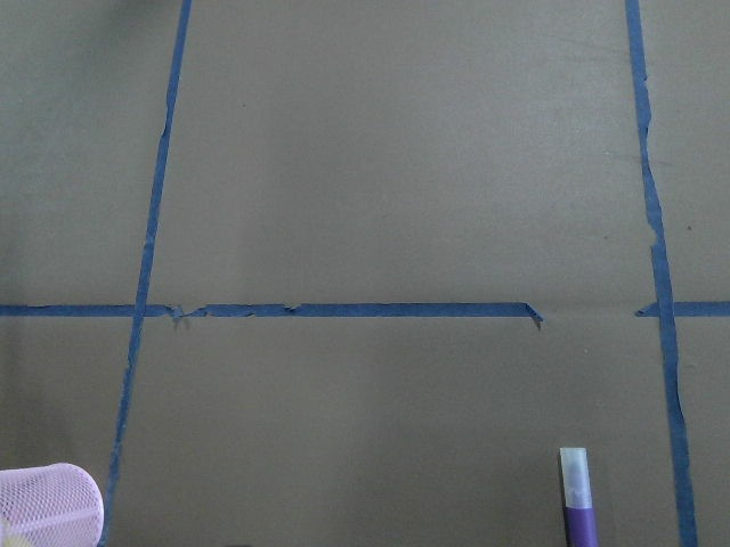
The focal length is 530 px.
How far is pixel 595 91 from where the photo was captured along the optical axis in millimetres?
408

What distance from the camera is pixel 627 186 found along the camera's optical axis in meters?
0.383

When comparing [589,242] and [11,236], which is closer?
[589,242]

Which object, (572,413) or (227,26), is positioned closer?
(572,413)

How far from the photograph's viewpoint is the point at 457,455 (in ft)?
1.172

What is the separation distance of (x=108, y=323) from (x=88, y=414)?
0.074m

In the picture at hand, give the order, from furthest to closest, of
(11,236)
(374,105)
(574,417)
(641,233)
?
(11,236) → (374,105) → (641,233) → (574,417)

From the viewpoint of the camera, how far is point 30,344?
44.8 centimetres

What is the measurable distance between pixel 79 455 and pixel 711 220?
500mm

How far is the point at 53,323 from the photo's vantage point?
450 millimetres

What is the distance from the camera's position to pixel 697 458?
0.328 meters

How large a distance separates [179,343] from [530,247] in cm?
28.2

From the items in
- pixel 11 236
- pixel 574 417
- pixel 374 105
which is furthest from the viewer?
pixel 11 236

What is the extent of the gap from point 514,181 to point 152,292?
0.306m

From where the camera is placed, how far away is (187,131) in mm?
476

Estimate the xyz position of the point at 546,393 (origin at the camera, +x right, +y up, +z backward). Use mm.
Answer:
(122, -83, -356)

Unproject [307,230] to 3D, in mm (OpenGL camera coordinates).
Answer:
(-48, 33, -425)

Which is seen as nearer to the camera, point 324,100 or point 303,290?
point 303,290

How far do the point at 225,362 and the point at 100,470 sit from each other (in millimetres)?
125

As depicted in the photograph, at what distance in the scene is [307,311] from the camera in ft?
1.334

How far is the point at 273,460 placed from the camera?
381 millimetres

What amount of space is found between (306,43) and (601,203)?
289 mm

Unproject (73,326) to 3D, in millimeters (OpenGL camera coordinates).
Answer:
(-247, -46, -445)
